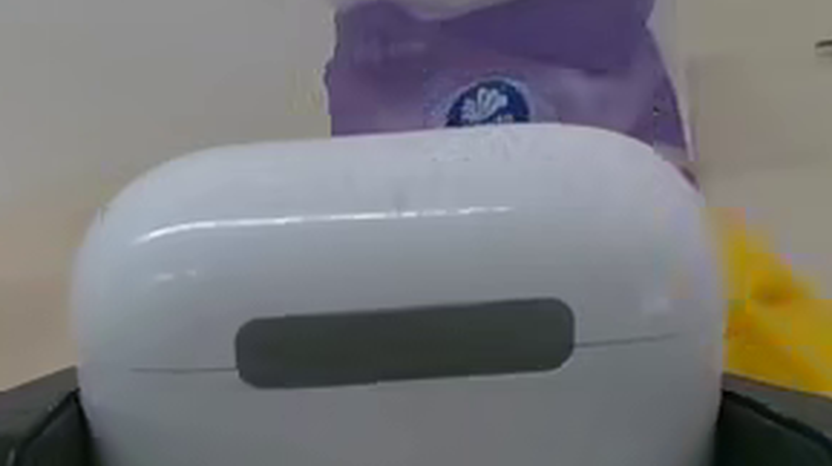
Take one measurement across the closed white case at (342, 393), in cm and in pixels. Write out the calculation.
Physical size ≈ 4.9 cm
Edges: (83, 409), (718, 370)
Apparent size = √((718 − 83)² + (409 − 370)²) = 636 px
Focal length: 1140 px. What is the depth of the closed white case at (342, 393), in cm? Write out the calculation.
Distance from the camera = focal length × physical size / apparent size = 1140 × 4.9 / 636 = 8.8 cm
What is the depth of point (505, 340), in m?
0.084
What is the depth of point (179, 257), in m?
0.085
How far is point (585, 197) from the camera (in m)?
0.083
